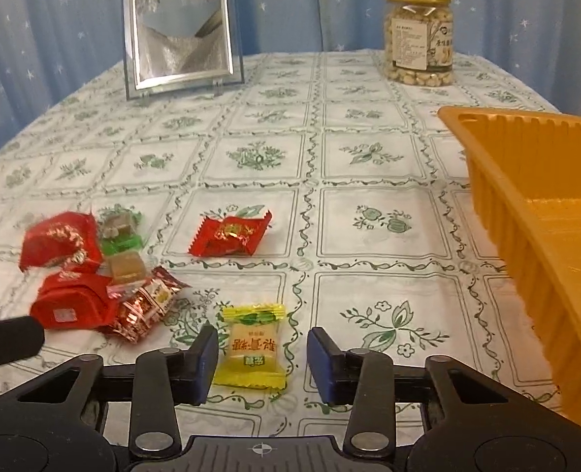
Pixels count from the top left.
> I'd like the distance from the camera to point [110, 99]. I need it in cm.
In camera coordinates, point [110, 99] has a depth of 52.5 centimeters.
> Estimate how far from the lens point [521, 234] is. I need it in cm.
Point [521, 234] has a depth from the camera of 15.4 centimeters.
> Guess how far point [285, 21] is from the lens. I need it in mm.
Looking through the camera, point [285, 21] is about 628 millimeters away.
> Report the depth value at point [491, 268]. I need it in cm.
In camera coordinates, point [491, 268] has a depth of 19.9 centimeters.
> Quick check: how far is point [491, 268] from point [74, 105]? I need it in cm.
The estimated distance from point [74, 105] to point [491, 268] is 65.2 centimeters.
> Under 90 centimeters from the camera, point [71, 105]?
yes
